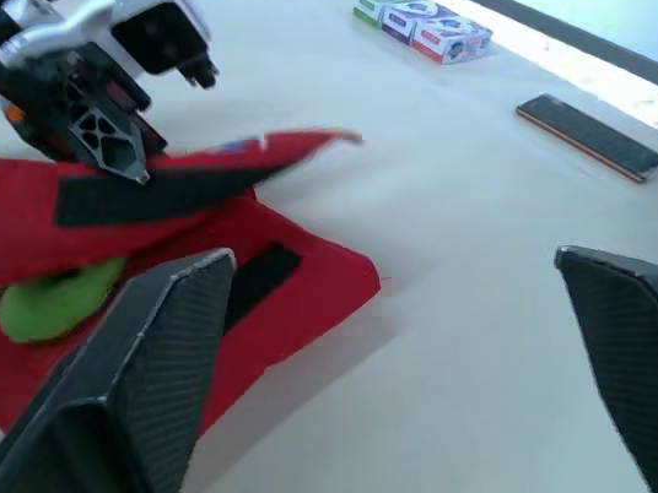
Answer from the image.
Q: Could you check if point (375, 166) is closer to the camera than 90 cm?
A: yes
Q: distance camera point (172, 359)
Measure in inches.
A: Estimated at 2.9 in.
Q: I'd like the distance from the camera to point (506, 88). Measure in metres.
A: Its depth is about 0.573 m.
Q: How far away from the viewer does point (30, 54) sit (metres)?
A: Its depth is about 0.246 m.
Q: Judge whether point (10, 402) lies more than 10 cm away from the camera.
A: yes
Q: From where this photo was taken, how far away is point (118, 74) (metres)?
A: Looks like 0.264 m.
